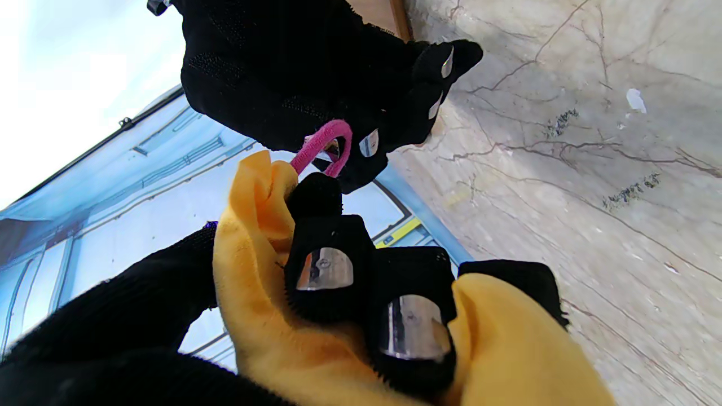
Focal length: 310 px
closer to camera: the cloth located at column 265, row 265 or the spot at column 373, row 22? cloth located at column 265, row 265
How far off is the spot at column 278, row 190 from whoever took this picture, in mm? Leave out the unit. 95
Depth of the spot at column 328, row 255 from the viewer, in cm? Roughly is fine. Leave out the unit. 8
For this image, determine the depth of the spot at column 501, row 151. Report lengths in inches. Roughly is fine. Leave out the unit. 10
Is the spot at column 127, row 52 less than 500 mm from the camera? no
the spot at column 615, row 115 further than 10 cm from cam yes
